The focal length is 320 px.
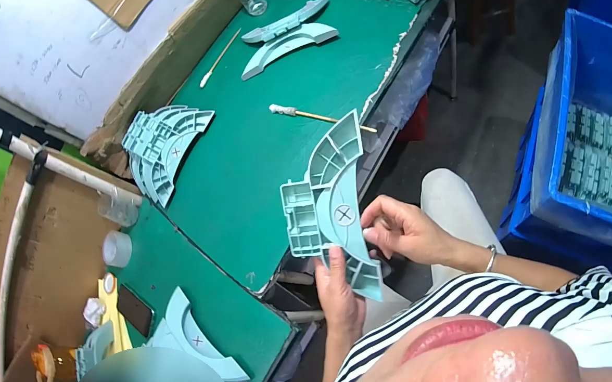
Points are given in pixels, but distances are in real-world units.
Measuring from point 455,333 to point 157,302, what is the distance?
2.416ft

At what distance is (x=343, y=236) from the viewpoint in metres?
0.415

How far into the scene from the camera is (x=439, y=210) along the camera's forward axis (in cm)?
66.8

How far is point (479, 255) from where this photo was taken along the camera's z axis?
13.82 inches

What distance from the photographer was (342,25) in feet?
2.255

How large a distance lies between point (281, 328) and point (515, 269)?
0.395 meters

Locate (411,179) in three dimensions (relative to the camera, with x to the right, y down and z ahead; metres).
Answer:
(0.421, -0.047, 1.234)

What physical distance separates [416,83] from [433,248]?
567 mm

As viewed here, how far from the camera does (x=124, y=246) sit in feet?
2.411

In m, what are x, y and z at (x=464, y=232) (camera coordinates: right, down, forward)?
(0.332, 0.089, 0.611)

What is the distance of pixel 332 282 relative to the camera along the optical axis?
40.1cm

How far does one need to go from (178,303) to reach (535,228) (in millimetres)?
896

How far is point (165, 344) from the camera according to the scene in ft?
1.869

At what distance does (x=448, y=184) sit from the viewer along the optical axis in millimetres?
697

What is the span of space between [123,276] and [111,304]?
0.302 ft

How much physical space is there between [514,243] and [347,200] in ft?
2.394

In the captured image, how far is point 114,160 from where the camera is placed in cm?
74.4

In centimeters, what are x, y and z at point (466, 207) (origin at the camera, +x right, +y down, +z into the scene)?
(36.0, 3.7, 65.4)
